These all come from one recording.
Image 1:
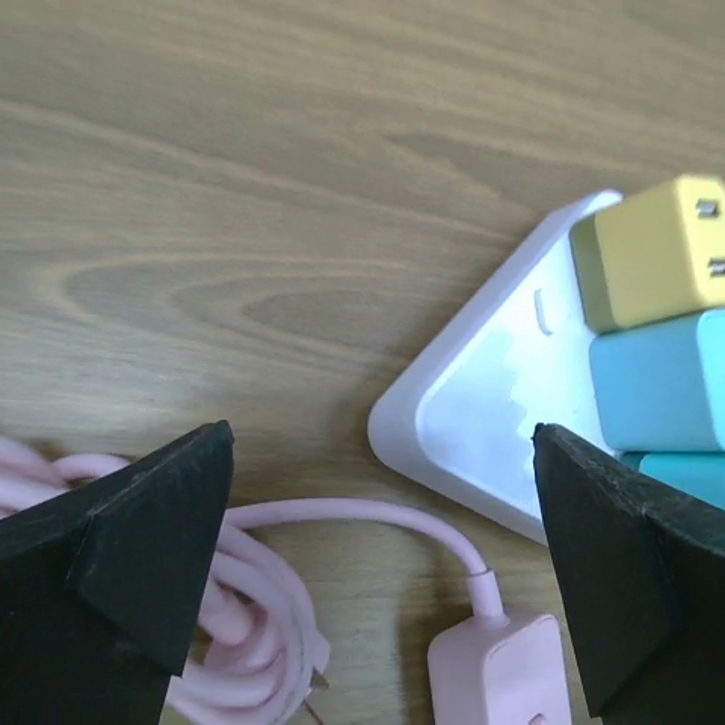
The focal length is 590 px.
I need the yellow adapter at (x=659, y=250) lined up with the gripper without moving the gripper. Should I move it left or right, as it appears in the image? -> left
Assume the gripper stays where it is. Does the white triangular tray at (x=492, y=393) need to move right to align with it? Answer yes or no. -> no
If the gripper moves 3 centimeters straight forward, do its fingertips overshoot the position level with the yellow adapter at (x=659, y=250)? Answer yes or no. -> no
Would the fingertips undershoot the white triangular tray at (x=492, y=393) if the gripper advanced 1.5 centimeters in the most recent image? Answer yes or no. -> yes
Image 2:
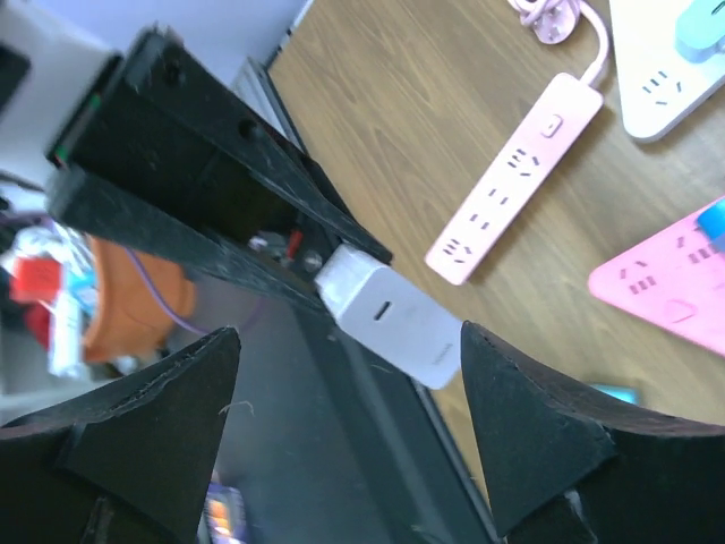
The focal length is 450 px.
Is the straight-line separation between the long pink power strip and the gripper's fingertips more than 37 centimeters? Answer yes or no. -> no
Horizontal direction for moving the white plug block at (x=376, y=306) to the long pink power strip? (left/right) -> right
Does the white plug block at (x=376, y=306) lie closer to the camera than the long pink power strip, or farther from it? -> closer
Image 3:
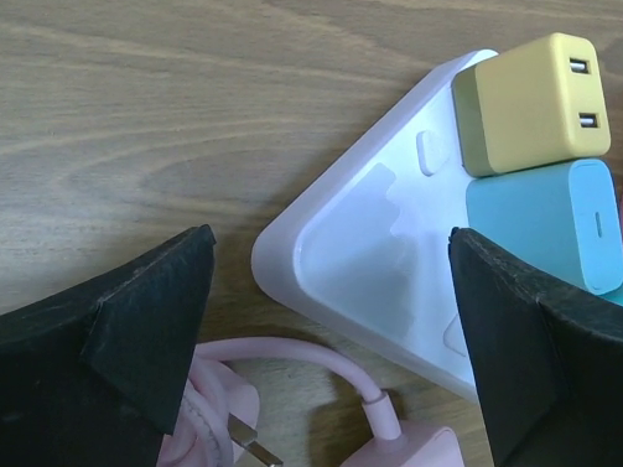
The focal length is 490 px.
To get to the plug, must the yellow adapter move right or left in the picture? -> left
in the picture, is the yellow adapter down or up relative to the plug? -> up
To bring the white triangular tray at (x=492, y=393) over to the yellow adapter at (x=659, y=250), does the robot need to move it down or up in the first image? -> up
